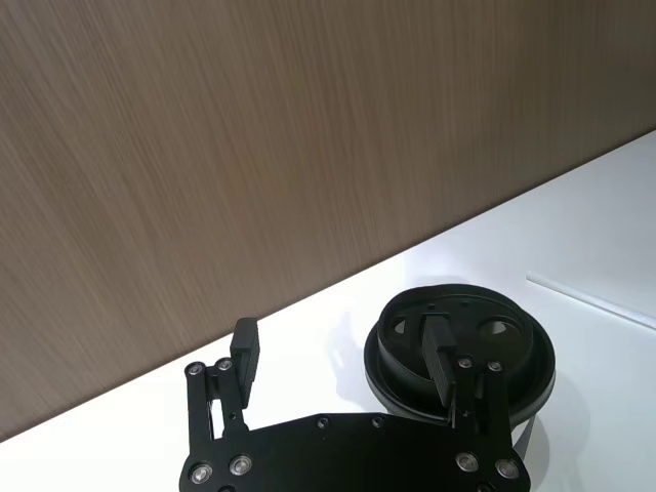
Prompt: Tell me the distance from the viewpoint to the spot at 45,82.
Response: 27.4 centimeters.

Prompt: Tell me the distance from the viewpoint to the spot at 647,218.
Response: 41.3 centimeters.

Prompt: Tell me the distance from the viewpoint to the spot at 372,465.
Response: 10.8 centimeters.

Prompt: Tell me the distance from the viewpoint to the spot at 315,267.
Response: 42.9 centimeters.

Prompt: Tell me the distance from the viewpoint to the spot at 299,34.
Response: 33.4 centimeters.

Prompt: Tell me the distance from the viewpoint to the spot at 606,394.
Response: 25.9 centimeters.

